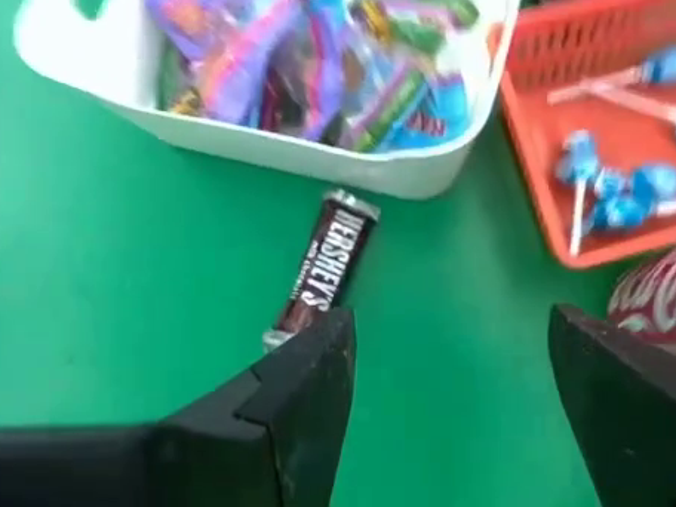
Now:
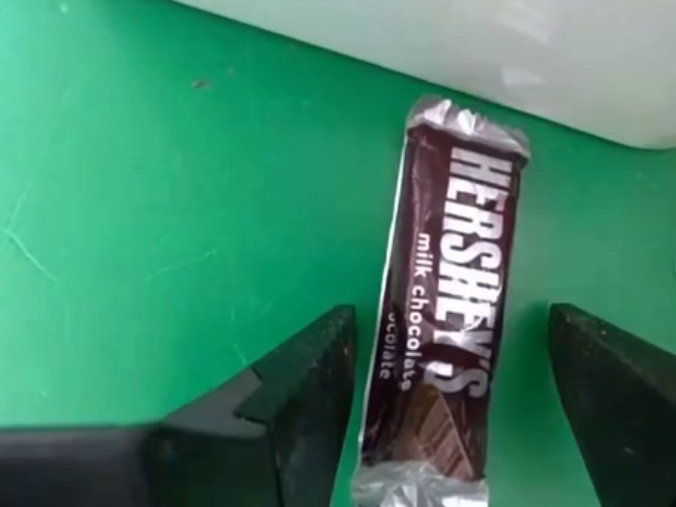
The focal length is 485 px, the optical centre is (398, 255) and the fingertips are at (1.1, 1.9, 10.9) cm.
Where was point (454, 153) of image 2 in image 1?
[337, 211]
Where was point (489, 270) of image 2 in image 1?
[342, 263]
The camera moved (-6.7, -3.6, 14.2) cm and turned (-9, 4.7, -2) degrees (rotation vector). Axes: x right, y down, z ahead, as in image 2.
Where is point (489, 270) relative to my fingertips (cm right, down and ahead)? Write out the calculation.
In image 1: (342, 263)
Lens distortion: small
With the camera's turn undone = (342, 263) rotated by (9, -4.7, 2) degrees = (301, 183)
Disparity in x = 301 - 489 = -188 px
Pixels from centre = 301 - 398 = -97 px
Depth = (focal length * move right - pixels from centre * move ahead) / disparity = (485 * (-6.7) - (-97) * 14.2) / (-188) = (-3249.5 - (-1377.4)) / (-188) = -1872.1 / (-188) = 10.0 cm
Right of the camera = (x - centre x) * depth / focal length = (489 - 398) * 10.0 / 485 = 1.9 cm
Down from the camera = (y - centre y) * depth / focal length = (270 - 255) * 10.0 / 485 = 0.3 cm
Offset = (right, down, depth) - fingertips = (1.9, 0.3, 10.0) - (1.1, 1.9, 10.9) = (0.8, -1.6, -0.9) cm
Between the fingers? maybe
